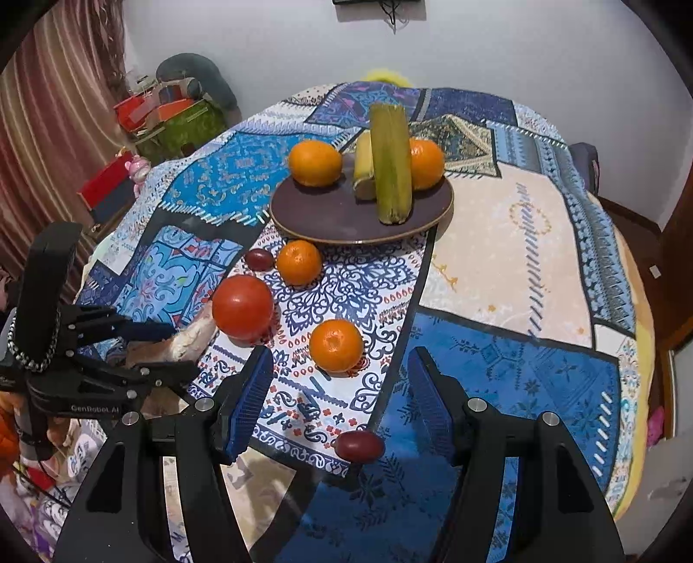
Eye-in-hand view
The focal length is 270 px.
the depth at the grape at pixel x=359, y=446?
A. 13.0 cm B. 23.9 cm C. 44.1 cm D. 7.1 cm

A

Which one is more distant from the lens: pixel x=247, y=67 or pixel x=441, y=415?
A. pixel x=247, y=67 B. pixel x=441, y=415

A

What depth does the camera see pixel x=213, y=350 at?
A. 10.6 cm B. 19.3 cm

B

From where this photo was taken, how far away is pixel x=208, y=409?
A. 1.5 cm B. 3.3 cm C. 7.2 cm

C

